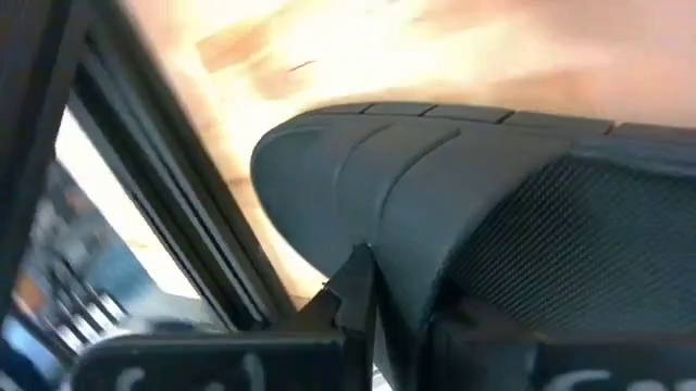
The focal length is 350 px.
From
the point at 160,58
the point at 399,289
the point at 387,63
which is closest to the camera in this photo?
the point at 399,289

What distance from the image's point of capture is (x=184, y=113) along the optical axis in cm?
19.4

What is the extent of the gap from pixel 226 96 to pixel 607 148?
0.512 ft

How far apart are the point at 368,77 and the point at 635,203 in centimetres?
9.3

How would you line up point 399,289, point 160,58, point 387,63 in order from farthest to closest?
point 160,58
point 387,63
point 399,289

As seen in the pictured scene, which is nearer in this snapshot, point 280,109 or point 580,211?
point 580,211

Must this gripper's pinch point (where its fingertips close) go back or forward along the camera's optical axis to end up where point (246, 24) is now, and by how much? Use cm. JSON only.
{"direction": "forward", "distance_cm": 3.4}

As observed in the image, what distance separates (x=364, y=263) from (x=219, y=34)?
124 millimetres

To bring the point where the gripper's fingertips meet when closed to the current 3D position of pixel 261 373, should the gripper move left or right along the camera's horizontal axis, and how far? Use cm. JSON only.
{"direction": "left", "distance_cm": 1.9}

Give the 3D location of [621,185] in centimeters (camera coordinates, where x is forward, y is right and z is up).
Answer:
(9.3, 7.2, 0.4)

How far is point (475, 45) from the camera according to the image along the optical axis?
0.360 feet

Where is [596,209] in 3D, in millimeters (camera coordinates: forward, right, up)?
(99, 69, -3)

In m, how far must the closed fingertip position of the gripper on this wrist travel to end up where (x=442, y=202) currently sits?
0.033

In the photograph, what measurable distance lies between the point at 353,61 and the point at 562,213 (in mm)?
87

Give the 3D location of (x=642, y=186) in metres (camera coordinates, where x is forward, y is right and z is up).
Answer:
(0.091, 0.076, 0.003)

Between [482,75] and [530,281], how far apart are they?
0.230ft

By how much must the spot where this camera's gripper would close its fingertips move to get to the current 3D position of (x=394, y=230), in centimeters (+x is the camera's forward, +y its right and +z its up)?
(-1.7, 0.1, 1.1)

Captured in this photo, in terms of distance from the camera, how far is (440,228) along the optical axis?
0.260ft

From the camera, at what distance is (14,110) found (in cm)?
15.4

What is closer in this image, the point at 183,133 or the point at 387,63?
the point at 387,63

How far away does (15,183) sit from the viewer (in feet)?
0.527

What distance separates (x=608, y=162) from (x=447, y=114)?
5.0 centimetres

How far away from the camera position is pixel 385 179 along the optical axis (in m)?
0.107

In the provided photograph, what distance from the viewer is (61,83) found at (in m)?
0.165

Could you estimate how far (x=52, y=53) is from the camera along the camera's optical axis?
0.158 meters

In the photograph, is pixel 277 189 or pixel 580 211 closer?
pixel 580 211

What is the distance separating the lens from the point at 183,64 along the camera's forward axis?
17.2 centimetres
